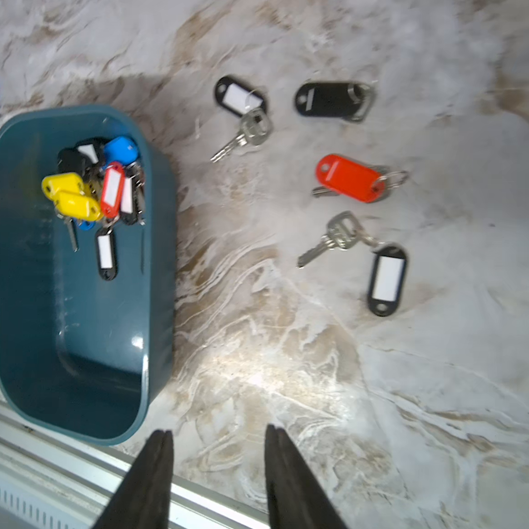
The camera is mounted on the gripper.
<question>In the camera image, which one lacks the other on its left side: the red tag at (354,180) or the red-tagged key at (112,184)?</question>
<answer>The red-tagged key.</answer>
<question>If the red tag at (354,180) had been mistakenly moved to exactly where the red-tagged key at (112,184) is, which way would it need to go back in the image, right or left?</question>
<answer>Right.</answer>
